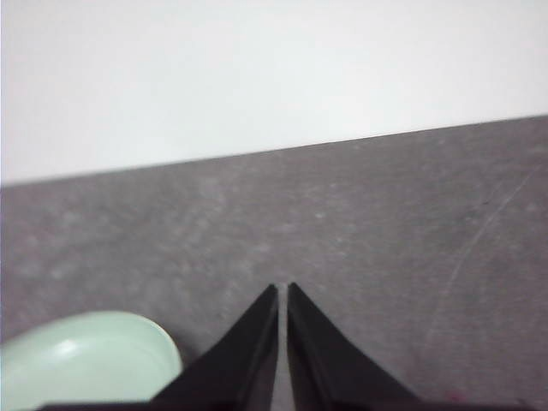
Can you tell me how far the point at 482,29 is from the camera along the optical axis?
58.4 centimetres

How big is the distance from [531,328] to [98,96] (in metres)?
0.742

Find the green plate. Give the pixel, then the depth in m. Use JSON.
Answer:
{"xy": [86, 360], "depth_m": 0.327}

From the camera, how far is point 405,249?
390 mm

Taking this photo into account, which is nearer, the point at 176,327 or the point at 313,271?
the point at 176,327

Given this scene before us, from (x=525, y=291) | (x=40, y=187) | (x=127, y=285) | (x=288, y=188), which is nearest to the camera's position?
(x=525, y=291)

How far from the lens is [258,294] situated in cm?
36.9

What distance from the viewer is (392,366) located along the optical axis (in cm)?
27.3

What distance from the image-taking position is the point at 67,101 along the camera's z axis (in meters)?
0.732

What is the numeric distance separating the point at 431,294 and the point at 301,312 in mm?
264

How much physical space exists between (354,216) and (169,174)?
403 mm

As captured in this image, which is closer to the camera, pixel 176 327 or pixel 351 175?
pixel 176 327

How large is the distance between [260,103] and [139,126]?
0.243 m

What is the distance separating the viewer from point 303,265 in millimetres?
399

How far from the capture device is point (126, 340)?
32.8 centimetres

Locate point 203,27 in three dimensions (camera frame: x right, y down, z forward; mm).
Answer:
(-128, -291, 640)

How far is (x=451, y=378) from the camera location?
0.842 feet

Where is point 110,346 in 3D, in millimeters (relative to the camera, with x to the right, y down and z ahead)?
(-146, 121, 331)
